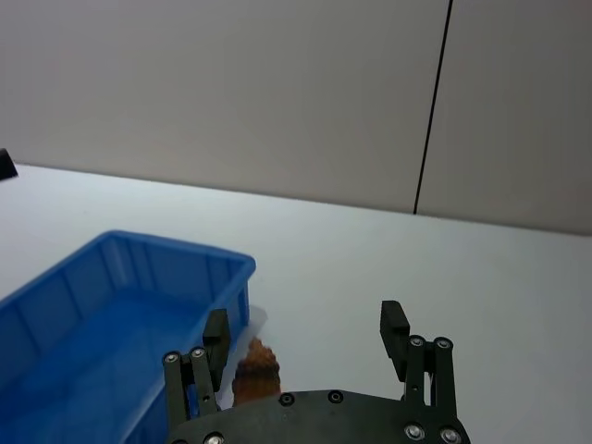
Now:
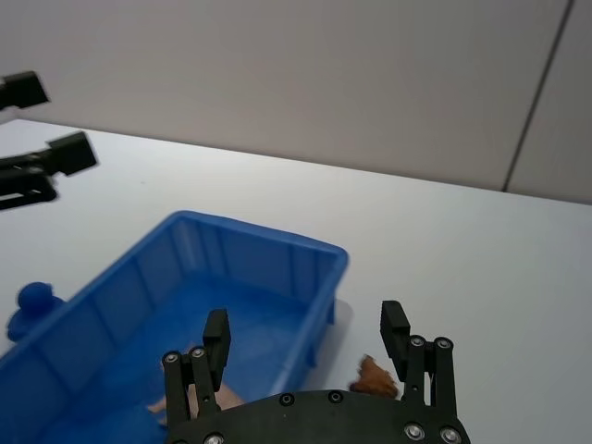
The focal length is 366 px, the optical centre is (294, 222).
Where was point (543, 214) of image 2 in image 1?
[442, 230]
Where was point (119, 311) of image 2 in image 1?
[46, 320]
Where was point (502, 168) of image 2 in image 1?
[408, 193]
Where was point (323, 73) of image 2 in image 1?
[251, 114]
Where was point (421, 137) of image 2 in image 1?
[339, 168]
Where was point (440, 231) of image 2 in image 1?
[353, 247]
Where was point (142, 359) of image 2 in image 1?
[66, 364]
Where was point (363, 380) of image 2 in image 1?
[248, 358]
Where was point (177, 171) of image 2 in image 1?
[120, 203]
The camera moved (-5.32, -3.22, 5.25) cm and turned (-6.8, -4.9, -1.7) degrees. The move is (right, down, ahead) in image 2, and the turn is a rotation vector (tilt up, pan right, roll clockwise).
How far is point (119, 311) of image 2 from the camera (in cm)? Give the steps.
In image 1: (46, 320)
Lens distortion: small
Without the rotation = (46, 320) rotated by (6.8, 4.9, 1.7) degrees = (92, 265)
Disparity in y = 265 − 311 = -46 px
Pixels from centre = 265 − 222 = 43 px
Depth = (focal length × move down − pixels from centre × move ahead) / disparity = (366 × (-3.22) − 43 × 5.25) / (-46) = (-1178.52 − 225.75) / (-46) = -1404.27 / (-46) = 30.5 cm
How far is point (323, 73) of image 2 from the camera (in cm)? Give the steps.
In image 1: (251, 114)
Lens distortion: small
Without the rotation = (251, 114) rotated by (6.8, 4.9, 1.7) degrees = (285, 65)
Disparity in x = 285 − 323 = -38 px
Pixels from centre = 285 − 294 = -9 px
Depth = (focal length × move right − pixels from centre × move ahead) / disparity = (366 × (-5.32) − (-9) × 5.25) / (-38) = (-1947.12 − (-47.25)) / (-38) = -1899.87 / (-38) = 50.0 cm
